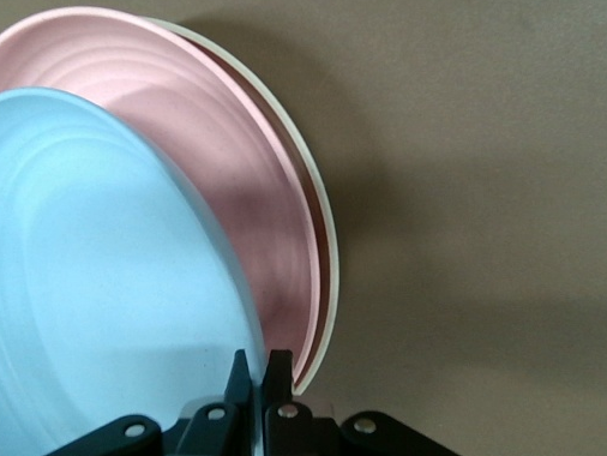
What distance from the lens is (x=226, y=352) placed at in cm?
19.4

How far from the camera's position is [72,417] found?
0.775ft

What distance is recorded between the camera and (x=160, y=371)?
0.21 meters

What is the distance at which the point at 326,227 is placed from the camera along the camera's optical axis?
19.0 centimetres

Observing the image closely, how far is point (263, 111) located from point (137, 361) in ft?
0.43

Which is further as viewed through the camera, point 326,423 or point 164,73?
point 164,73

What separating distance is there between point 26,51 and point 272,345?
0.17 metres

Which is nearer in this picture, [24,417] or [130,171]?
[130,171]

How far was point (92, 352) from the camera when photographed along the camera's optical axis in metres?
0.23

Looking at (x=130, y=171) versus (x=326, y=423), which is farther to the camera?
(x=130, y=171)

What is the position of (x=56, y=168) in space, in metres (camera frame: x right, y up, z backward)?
(-0.110, 0.026, -0.203)

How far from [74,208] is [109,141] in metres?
0.04

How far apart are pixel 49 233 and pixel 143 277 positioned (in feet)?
0.18

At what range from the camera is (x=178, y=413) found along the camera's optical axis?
20.9 cm

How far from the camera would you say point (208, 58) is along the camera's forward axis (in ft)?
0.59

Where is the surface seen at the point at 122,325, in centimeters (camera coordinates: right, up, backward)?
(-8.6, -4.6, -22.0)

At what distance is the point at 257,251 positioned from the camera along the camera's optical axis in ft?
0.68

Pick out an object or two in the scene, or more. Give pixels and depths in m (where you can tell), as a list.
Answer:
- beige plate [316, 241]: 0.188 m
- pink plate [196, 169]
